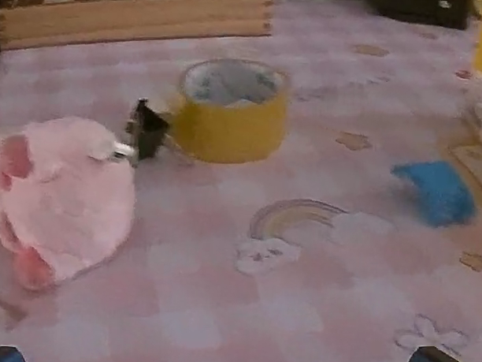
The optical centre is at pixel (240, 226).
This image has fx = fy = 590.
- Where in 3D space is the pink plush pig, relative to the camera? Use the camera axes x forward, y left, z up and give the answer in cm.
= [28.5, 7.6, 0.9]
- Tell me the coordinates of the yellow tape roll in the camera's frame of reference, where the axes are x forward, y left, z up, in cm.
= [39.1, -1.3, 6.5]
